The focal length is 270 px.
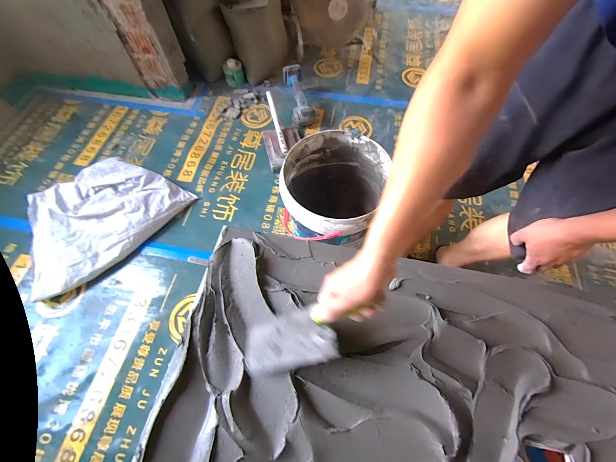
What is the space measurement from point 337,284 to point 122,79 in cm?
156.0

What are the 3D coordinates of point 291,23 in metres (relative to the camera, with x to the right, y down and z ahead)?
(-0.096, -1.193, 1.534)

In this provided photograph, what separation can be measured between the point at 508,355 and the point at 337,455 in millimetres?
366

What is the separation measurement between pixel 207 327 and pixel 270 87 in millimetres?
1253

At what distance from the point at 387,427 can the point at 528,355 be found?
0.30 m

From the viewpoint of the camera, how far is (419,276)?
577 millimetres

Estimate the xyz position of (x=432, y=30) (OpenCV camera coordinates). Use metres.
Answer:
(0.761, -1.223, 1.627)

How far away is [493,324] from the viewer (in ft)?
1.75

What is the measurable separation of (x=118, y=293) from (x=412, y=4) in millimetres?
2401

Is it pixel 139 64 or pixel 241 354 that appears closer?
pixel 241 354

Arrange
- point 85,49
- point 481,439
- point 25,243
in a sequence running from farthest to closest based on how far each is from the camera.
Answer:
point 85,49 → point 25,243 → point 481,439

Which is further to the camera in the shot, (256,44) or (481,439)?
(256,44)

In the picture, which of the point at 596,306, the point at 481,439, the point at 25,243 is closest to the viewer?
the point at 481,439

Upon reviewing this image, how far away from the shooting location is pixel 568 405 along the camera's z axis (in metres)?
0.46

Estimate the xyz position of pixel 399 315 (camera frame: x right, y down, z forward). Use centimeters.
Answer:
(18.9, 17.3, 54.7)

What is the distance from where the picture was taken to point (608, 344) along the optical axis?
509 mm

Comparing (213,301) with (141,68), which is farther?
(141,68)

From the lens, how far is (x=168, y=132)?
4.104ft

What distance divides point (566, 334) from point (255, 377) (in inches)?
24.06

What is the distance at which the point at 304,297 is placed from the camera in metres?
0.56

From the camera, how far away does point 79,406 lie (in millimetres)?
775

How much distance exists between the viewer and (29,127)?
123.9 cm

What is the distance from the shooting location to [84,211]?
3.123 feet
